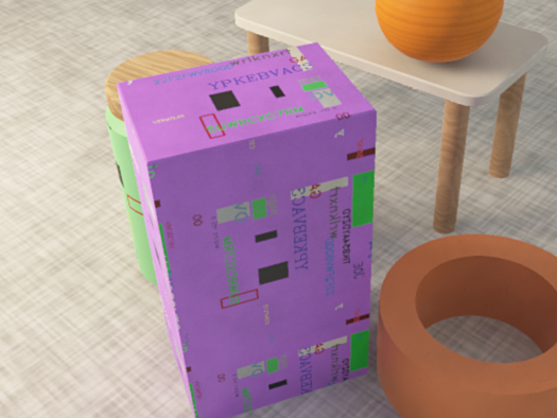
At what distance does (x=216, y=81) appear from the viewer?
13.67 inches

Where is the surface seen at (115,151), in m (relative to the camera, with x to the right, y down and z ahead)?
(-0.091, -0.032, 0.435)

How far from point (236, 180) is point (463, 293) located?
0.188 m

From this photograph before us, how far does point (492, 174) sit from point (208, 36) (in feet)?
1.087

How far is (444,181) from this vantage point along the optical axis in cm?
49.2

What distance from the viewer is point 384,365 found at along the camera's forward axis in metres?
0.408

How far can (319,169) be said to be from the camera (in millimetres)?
331

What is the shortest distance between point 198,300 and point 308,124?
9.7 cm

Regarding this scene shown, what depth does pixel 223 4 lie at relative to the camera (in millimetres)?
816

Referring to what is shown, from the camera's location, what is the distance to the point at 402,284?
1.362 ft

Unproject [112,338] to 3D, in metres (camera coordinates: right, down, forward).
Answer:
(-0.098, 0.077, 0.460)

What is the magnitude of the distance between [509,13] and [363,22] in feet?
1.012

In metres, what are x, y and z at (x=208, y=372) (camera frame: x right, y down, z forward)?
(-0.035, 0.081, 0.385)

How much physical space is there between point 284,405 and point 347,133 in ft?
0.548

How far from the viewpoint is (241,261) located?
1.141 feet

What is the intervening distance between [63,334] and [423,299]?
0.213 meters

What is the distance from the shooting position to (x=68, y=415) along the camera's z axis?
419 mm

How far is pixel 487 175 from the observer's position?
565mm
